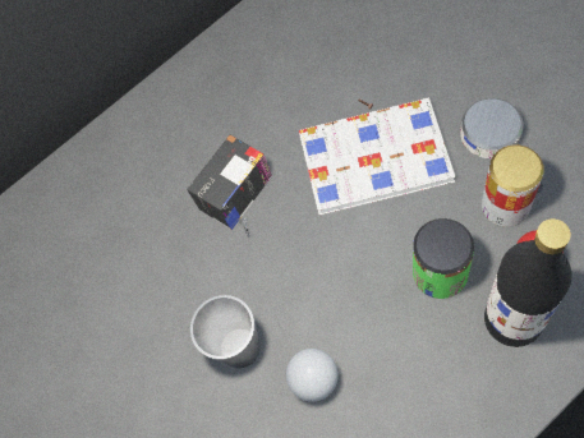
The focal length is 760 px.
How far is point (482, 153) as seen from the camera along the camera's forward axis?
1.083 meters

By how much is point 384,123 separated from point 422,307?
0.919ft

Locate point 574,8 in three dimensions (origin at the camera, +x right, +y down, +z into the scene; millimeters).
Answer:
(435, -325, 1175)

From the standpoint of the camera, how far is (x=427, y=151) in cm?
109.5

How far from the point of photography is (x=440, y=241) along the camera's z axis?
3.089 feet

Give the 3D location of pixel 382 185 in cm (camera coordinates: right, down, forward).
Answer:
(12.9, -4.7, 108.4)

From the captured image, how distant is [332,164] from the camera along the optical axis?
1.108 metres

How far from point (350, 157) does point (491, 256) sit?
242 millimetres

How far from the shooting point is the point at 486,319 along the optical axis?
0.989 metres

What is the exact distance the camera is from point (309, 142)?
3.699 feet

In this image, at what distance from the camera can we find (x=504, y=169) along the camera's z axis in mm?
954

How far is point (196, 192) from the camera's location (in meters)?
1.058

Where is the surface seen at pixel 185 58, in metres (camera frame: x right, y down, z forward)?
(-0.173, -0.263, 1.240)

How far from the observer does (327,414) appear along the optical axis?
38.87 inches

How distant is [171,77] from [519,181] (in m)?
0.583
